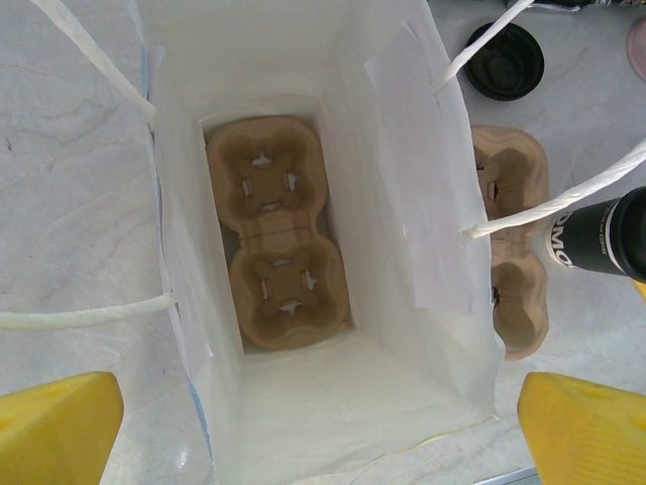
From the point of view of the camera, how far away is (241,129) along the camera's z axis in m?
0.365

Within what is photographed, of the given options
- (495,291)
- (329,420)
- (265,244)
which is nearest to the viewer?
(329,420)

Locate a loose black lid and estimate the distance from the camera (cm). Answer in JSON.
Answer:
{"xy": [504, 62], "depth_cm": 44.6}

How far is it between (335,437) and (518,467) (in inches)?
14.66

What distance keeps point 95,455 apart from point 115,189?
13.94 inches

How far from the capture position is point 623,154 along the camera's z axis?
1.547ft

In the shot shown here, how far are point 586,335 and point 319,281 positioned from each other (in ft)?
1.066

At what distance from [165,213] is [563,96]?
0.497 m

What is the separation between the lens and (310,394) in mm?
238

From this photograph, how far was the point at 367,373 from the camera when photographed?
257mm

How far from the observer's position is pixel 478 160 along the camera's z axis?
39.1cm

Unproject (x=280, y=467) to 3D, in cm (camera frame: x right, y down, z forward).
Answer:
(-1.5, 9.0, 15.8)

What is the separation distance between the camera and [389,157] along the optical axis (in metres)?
0.213

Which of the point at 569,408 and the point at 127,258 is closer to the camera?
the point at 569,408

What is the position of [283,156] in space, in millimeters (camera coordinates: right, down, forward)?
(-34, -88, 399)

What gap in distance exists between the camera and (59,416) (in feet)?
0.239

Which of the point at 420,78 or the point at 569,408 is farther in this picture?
the point at 420,78

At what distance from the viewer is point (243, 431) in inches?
7.69
